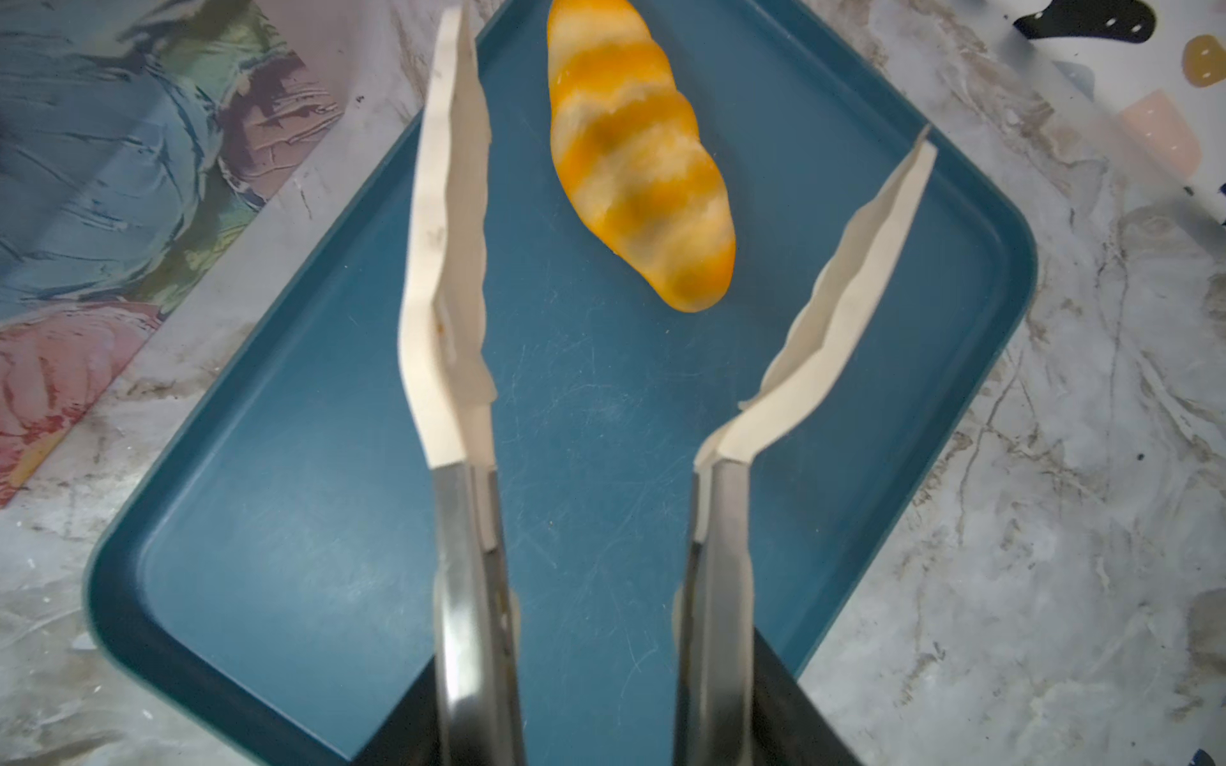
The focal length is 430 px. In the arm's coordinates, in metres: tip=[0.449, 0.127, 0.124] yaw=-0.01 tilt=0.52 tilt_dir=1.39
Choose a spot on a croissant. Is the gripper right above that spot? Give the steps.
Croissant: pixel (640, 179)
Spot straight below the gripper: (578, 510)
Offset right in the picture ~ 0.022 m
Offset up in the picture ~ 0.123 m
Picture right, in the arm's axes = (cos(yaw), sin(yaw)) = (cos(-0.01), sin(-0.01)) = (1.000, -0.010)
Picture up, in the arm's axes = (-sin(yaw), cos(yaw)) = (0.010, 1.000)
Move = offset right * picture right + offset up * picture up = 0.022 * (1.000, -0.010) + 0.123 * (0.010, 1.000) = (0.023, 0.123) m
New position = tip + move = (0.449, 0.127) + (0.023, 0.123) = (0.472, 0.250) m
Distance to move = sqrt(0.023**2 + 0.123**2) = 0.125 m
Lined up (within 0.02 m)? 0.125 >= 0.02, so no
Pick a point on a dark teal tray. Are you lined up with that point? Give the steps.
Dark teal tray: pixel (257, 599)
Spot straight below the gripper: (578, 510)
Offset right in the picture ~ -0.136 m
Offset up in the picture ~ -0.032 m
Picture right, in the arm's axes = (cos(yaw), sin(yaw)) = (cos(-0.01), sin(-0.01)) = (1.000, -0.010)
Picture up, in the arm's axes = (-sin(yaw), cos(yaw)) = (0.010, 1.000)
Move = offset right * picture right + offset up * picture up = -0.136 * (1.000, -0.010) + (-0.032) * (0.010, 1.000) = (-0.136, -0.031) m
New position = tip + move = (0.449, 0.127) + (-0.136, -0.031) = (0.313, 0.096) m
Distance to move = sqrt((-0.136)**2 + (-0.031)**2) = 0.139 m
Lined up (within 0.02 m)? 0.139 >= 0.02, so no
